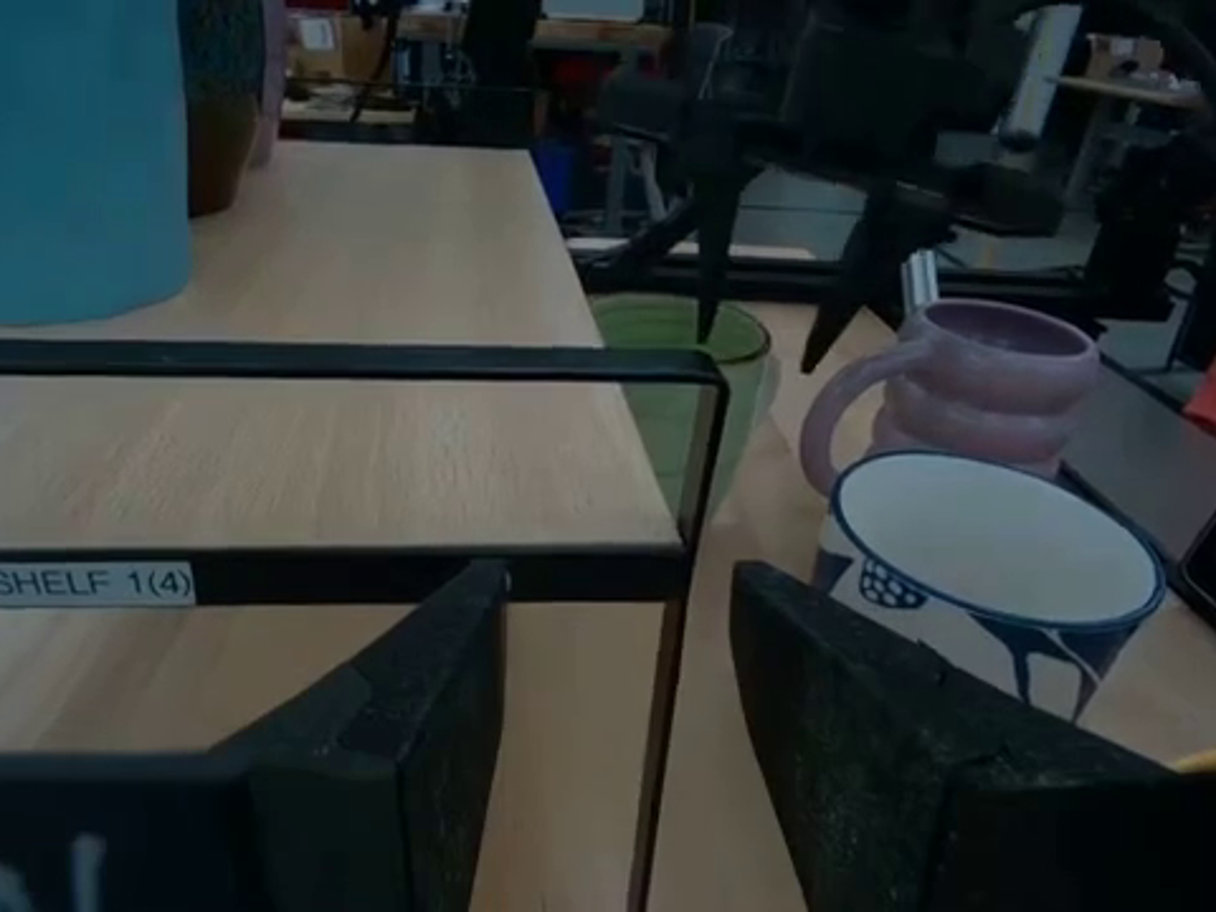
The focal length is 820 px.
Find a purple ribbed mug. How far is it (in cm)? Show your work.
Location: (989, 371)
Opposite edges: (814, 402), (1095, 379)
Apparent size = sqrt((1095 - 814)^2 + (402 - 379)^2) = 282 px
Physical size ≈ 12.2 cm
Distance from the camera = focal length * physical size / apparent size = 820 * 12.2 / 282 = 35.5 cm
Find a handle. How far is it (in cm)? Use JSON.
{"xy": [893, 363], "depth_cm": 37.2}
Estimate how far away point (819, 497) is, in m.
0.451
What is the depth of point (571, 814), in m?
0.266
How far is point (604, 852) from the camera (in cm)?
25.5
